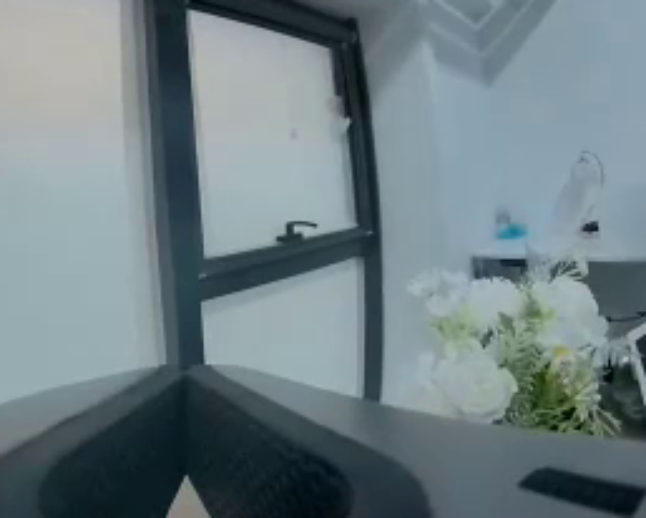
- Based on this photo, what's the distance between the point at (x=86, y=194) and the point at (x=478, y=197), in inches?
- about 65.6 in
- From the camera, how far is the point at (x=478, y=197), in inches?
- about 71.7 in
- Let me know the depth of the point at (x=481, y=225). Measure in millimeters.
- about 1810 mm
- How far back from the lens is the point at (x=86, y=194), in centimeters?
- about 69.7 cm
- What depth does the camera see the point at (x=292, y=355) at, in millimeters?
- about 1248 mm
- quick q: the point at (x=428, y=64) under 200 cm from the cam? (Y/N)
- Y
